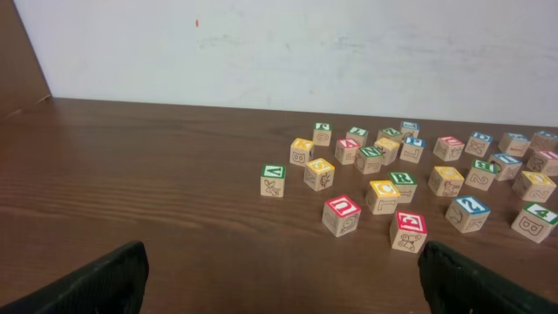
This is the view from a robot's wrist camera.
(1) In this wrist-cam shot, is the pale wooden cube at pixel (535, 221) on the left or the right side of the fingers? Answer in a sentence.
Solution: Measured against the claw, the pale wooden cube at pixel (535, 221) lies right.
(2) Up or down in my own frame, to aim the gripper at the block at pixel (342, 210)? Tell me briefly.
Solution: It's down in the gripper's frame.
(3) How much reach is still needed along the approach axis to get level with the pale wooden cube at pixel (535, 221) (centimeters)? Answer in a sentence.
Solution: Along the gripper's pointing direction, the pale wooden cube at pixel (535, 221) lies ahead of the fingertips by 18.2 centimeters.
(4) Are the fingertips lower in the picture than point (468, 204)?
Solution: Yes.
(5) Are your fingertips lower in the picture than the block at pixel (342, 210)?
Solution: Yes.
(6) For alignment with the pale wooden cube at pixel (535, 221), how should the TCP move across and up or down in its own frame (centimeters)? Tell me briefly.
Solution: Go 28.7 centimeters to the right and 13.2 centimeters down.
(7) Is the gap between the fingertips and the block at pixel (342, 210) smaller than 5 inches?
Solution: No.
